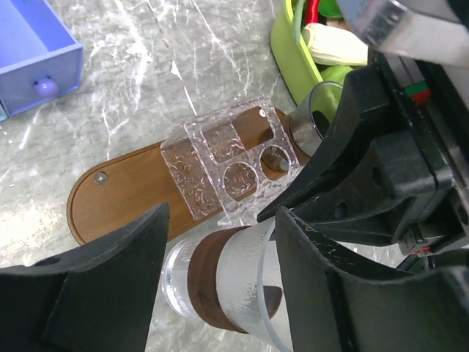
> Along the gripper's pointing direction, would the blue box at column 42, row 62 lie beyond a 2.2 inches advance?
yes
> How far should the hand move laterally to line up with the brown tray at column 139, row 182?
left by 4 inches
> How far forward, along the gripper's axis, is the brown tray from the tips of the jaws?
approx. 4 inches
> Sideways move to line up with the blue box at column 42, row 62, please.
left by 6 inches
